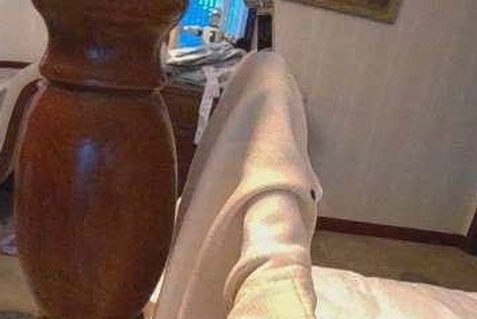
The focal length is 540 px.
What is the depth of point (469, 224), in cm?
389.9
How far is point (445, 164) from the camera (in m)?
3.69
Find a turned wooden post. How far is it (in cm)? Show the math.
Location: (94, 189)
Edge pixels: (16, 211), (173, 218)
Apparent size = sqrt((173 - 16)^2 + (218 - 211)^2) = 157 px
Physical size: about 7.6 cm
Distance = focal length * physical size / apparent size = 540 * 7.6 / 157 = 26.1 cm
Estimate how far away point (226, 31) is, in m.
3.14
